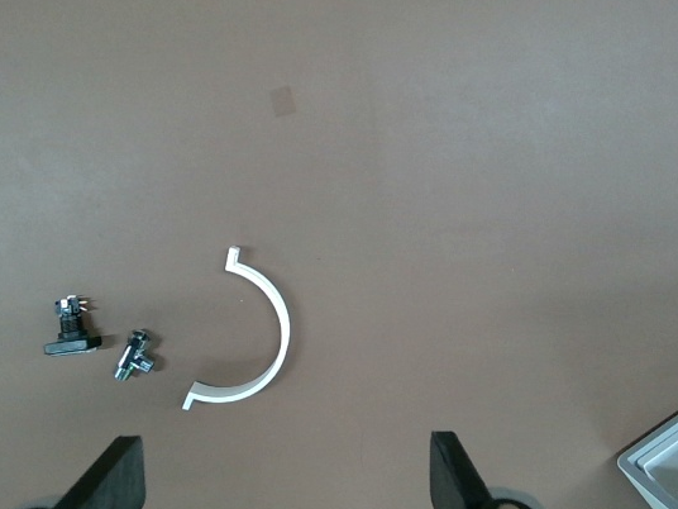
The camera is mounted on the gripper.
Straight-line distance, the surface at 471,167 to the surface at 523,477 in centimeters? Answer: 36.9
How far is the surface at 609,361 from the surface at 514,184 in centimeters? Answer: 23.2
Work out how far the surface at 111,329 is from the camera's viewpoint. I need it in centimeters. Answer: 55.2
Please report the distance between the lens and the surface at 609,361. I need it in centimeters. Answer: 56.6
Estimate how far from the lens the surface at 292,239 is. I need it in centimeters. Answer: 54.3
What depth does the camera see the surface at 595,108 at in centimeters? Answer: 53.2
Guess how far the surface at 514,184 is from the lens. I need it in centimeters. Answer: 54.1
